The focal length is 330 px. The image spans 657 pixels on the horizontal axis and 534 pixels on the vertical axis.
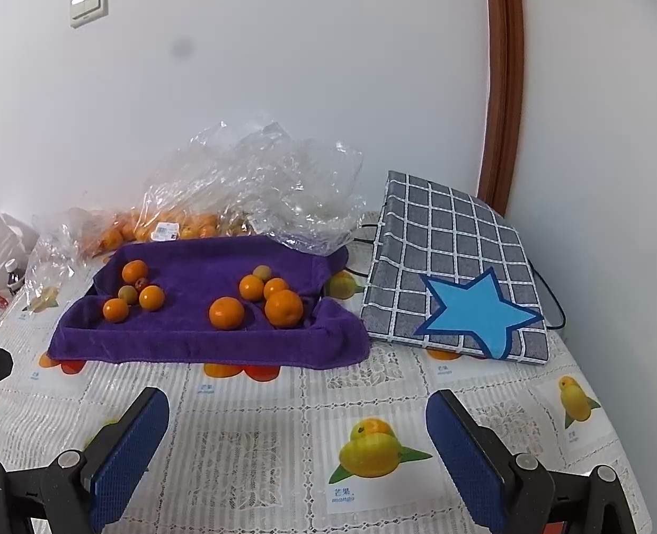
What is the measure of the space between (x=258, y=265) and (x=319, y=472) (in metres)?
0.31

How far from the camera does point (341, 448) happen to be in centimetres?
24.9

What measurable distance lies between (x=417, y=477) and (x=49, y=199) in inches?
34.55

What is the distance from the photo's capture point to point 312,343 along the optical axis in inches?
12.51

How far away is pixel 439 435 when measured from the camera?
96 mm

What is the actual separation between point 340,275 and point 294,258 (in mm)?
69

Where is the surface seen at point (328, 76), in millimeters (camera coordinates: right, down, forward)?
(8, -354, 530)

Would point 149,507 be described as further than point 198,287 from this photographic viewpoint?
No

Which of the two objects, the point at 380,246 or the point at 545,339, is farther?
the point at 380,246

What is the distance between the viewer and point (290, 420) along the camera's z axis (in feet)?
0.89

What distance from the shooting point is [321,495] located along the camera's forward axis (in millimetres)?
209

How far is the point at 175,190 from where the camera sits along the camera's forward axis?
0.55 m

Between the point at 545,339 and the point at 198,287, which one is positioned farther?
the point at 198,287

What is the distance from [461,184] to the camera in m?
0.67

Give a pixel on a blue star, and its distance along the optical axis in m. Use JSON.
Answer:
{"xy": [477, 310], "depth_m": 0.369}

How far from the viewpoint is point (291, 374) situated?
12.47 inches

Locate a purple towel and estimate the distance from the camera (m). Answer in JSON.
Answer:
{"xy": [185, 342], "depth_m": 0.310}

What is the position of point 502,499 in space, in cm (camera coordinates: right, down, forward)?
(4.3, 5.2, 5.4)

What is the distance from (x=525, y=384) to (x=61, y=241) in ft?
2.40
